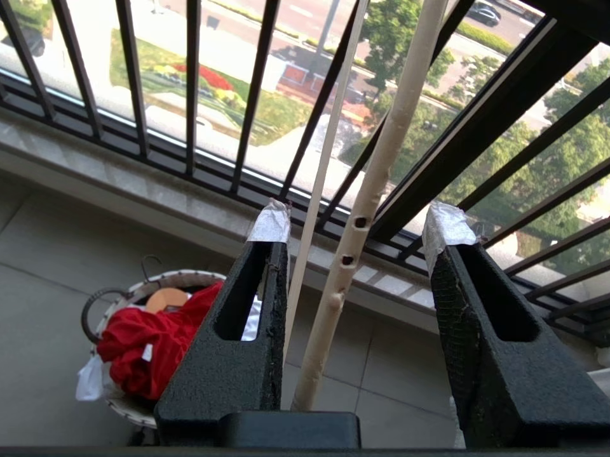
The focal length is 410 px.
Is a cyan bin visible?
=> no
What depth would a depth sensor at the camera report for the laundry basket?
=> about 88.8 centimeters
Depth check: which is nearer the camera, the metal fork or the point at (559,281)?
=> not in view
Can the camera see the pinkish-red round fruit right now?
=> no
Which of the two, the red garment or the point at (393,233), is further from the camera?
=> the point at (393,233)
